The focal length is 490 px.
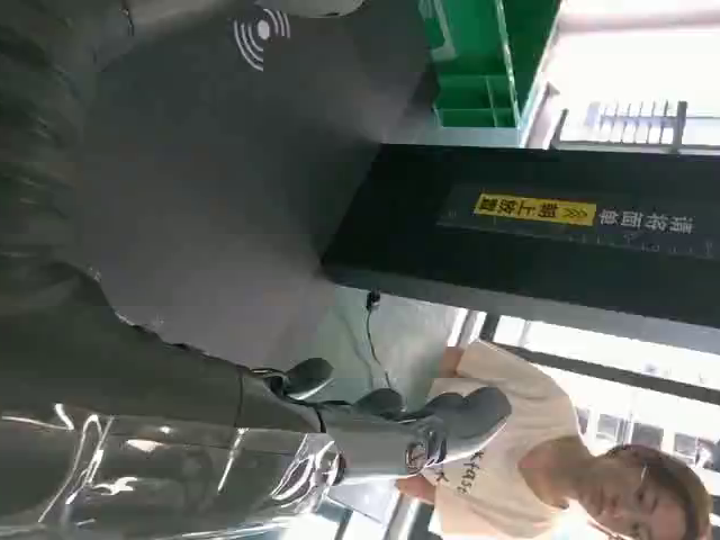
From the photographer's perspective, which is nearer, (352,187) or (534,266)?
(534,266)

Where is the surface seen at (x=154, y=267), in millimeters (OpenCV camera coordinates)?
(-125, -2, 310)

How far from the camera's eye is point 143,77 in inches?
11.20

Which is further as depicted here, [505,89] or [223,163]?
[505,89]

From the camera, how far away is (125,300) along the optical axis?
0.296m

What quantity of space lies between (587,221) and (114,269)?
0.326m

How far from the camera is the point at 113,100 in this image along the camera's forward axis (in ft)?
0.895

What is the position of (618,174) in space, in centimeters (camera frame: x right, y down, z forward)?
(20.6, -7.6, 37.2)

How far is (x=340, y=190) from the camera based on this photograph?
0.461 metres

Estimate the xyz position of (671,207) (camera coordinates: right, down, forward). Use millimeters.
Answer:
(230, -46, 340)

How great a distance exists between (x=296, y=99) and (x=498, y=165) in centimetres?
18.2

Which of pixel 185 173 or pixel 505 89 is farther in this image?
pixel 505 89

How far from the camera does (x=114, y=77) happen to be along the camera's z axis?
272 millimetres

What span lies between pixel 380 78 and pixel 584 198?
0.241 m

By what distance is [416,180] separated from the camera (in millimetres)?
456

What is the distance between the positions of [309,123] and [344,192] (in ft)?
0.260

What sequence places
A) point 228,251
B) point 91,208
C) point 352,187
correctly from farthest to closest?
point 352,187
point 228,251
point 91,208

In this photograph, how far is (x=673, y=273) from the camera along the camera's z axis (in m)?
0.315

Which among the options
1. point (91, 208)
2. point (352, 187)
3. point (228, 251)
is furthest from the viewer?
point (352, 187)

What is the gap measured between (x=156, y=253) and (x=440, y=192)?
241mm

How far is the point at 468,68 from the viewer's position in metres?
0.569

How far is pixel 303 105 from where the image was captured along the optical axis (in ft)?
1.319

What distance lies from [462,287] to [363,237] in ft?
0.360
